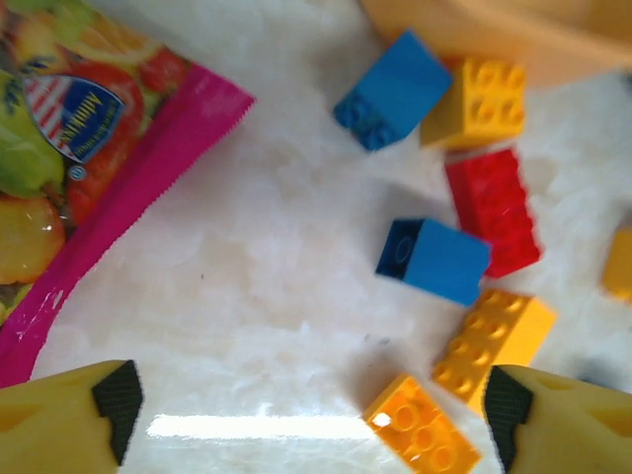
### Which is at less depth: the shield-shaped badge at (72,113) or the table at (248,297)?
I'd say the shield-shaped badge.

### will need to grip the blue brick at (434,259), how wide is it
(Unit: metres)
Around 0.032 m across.

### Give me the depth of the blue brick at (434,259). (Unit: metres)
Depth: 0.177 m.

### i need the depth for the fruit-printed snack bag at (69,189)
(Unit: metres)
0.142 m.

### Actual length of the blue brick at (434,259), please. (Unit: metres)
Somewhere around 0.049 m.

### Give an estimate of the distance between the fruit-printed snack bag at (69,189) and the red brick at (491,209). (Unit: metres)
Best guess: 0.188 m.

